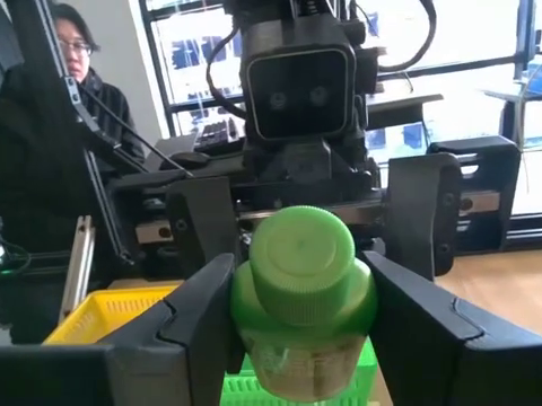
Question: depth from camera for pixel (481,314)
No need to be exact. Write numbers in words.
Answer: sixty-seven millimetres

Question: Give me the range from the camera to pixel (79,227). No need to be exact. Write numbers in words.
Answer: five hundred eleven millimetres

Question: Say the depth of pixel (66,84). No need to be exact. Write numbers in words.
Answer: four hundred forty-eight millimetres

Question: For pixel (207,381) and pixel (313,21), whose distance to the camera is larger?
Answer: pixel (313,21)

